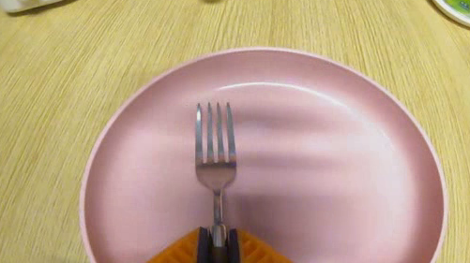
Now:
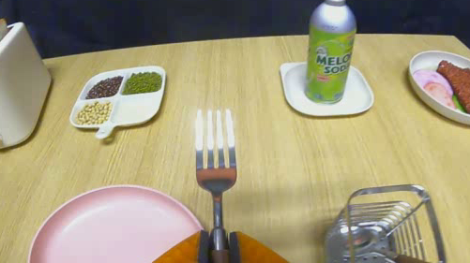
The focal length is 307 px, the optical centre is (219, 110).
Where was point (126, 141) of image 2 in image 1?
[241, 2]
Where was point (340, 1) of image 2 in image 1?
out of view
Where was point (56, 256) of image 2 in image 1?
[131, 170]
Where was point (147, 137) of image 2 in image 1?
[272, 1]
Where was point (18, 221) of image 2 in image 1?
[51, 107]
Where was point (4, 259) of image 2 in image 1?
[16, 176]
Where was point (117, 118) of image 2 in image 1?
out of view
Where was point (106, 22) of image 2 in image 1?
out of view
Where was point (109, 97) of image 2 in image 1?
out of view
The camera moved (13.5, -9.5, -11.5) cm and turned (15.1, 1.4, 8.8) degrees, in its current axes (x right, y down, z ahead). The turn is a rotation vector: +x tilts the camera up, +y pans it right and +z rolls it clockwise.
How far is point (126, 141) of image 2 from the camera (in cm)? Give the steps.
Same point in image 1: (241, 2)
Lens distortion: too large to triangulate
Estimated depth: about 42.7 cm
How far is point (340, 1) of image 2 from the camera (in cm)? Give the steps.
Same point in image 1: out of view, so can't triangulate
Estimated depth: about 32.7 cm
